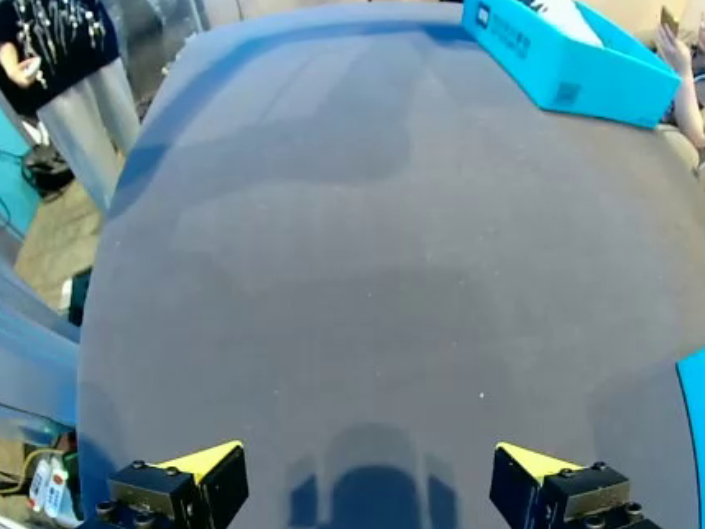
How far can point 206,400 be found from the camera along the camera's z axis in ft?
0.853

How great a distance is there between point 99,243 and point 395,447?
0.423 meters

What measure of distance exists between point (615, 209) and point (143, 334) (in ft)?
1.837

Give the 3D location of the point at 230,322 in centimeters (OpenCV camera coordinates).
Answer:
(-11.0, 5.0, 29.5)

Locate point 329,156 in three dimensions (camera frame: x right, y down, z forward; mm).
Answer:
(-28, -128, 395)

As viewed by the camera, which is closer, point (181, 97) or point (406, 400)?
point (406, 400)

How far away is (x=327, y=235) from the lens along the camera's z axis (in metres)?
0.336

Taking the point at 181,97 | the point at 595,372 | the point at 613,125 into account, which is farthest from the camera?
the point at 181,97

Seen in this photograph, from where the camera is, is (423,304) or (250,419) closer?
(250,419)

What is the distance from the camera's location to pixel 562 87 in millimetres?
408

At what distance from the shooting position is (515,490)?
0.078 metres

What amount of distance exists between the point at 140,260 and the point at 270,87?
335 millimetres

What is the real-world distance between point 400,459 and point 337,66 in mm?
571

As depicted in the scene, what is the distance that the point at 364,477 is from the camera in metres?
0.223

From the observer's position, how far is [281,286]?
310 mm

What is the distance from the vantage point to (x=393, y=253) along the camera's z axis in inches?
12.64

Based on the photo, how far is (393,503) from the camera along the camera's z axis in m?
0.211

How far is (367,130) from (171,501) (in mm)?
429

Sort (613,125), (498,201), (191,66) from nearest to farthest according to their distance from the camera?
(498,201)
(613,125)
(191,66)

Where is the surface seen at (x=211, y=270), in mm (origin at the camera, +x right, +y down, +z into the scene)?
(-141, 2, 326)

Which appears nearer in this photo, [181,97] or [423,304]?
[423,304]

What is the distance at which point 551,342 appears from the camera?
0.267 meters

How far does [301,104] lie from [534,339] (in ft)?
1.392
